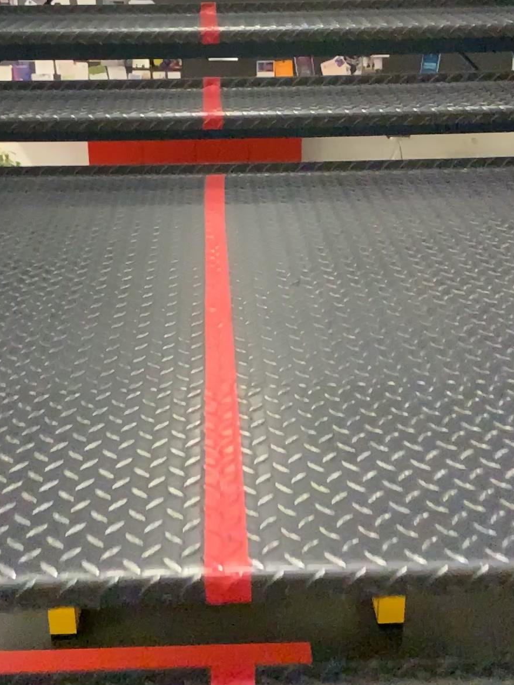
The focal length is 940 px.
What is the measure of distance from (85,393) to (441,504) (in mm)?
529

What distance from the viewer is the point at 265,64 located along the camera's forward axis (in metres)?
2.63

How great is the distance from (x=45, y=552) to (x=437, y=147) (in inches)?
68.2

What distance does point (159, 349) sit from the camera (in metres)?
1.48

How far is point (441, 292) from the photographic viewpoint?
5.49ft

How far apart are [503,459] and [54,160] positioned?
1608 millimetres

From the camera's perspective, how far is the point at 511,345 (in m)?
1.48

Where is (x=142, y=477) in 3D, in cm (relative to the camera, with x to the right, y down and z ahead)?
(-14, 16, 117)

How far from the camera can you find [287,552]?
3.44ft

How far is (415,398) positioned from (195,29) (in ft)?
5.82

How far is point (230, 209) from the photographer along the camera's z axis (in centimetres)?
212

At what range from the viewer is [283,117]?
2.46 meters

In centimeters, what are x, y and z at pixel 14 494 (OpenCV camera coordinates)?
(-29, 18, 114)

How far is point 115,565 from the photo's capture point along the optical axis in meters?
1.04

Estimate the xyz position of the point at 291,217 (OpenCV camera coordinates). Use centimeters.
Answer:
(8, -27, 205)

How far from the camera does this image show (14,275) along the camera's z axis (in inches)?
69.6

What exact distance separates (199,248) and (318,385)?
1.99 feet
